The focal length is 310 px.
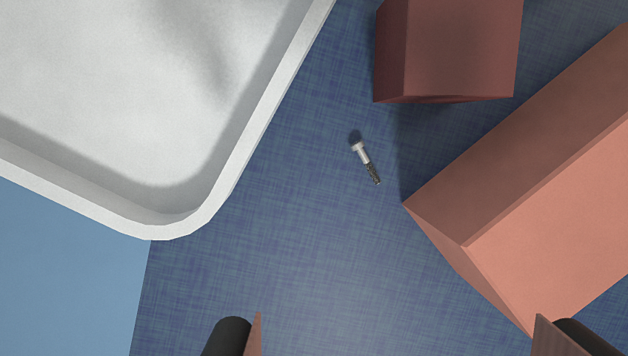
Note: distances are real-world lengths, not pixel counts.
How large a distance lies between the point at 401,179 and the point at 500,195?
0.06 meters

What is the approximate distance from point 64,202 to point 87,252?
0.128 ft

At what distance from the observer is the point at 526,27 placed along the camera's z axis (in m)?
0.16

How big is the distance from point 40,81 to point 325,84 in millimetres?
131

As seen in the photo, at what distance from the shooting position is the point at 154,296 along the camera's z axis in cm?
16.7

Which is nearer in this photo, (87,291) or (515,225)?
(515,225)

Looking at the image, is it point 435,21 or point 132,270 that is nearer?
point 435,21

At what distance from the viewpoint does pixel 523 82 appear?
0.536 ft

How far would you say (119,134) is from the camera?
0.488 ft

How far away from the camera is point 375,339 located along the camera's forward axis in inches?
7.20

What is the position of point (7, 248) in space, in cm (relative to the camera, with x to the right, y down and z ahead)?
(-15.5, 3.6, 15.7)

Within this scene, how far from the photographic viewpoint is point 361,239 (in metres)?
0.17

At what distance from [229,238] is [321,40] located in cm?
11.1

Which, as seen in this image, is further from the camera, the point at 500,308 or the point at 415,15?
the point at 500,308

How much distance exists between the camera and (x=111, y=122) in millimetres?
147

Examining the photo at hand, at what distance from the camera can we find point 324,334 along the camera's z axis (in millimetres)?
180

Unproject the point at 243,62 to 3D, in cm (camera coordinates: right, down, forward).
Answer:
(-3.4, -5.5, 14.8)
